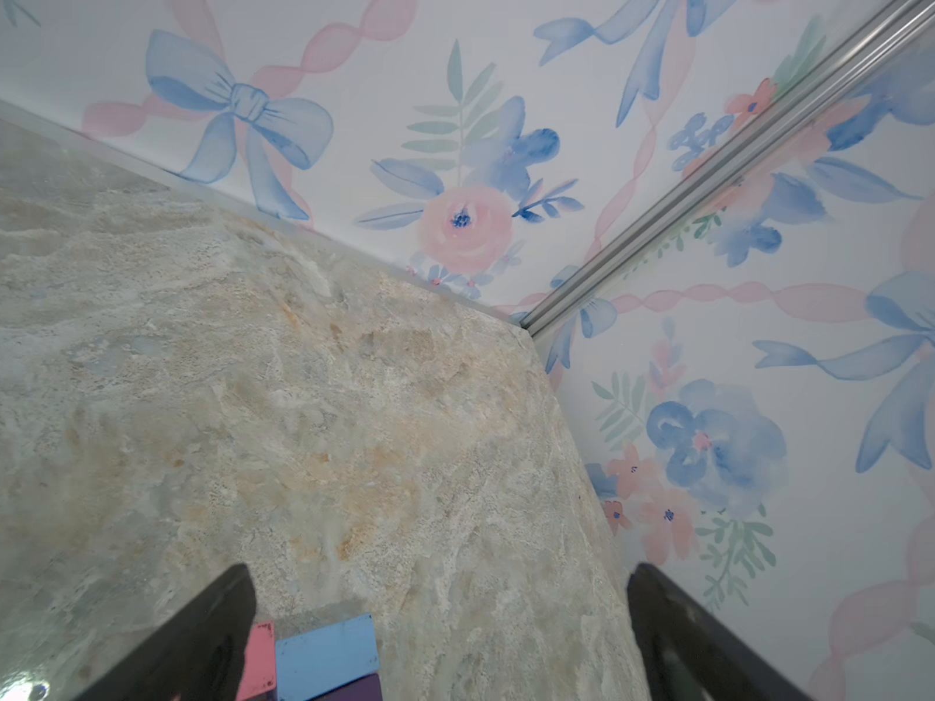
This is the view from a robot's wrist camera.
1. What lateral correction lines the TCP up with the light blue block near (x=325, y=658)? Use a full sentence.
The lateral move that lines the hand up with the light blue block near (x=325, y=658) is 6.6 cm to the left.
2. remaining fingertip advance to the light blue block near (x=325, y=658)? Use a full sentence.
In the pointing direction, the distance still to close between the jaws and the light blue block near (x=325, y=658) is 6.1 cm.
3. How far is it, along the gripper's heading, from the fingertips to the pink block near (x=259, y=675)? Use a full sentence.
Looking down the gripper's axis, the fingertips are behind the pink block near (x=259, y=675) by 4.5 cm.
4. Where does the pink block near (x=259, y=675) sit, left or right, with respect to the gripper? Use a full sentence.
To grasp the pink block near (x=259, y=675), the jaws have to slide left.
5. End effector frame, image vertical: up or down toward the pink block near (x=259, y=675)? Use a full sentence.
To face the pink block near (x=259, y=675) head-on, the arm should shift in its camera frame down.
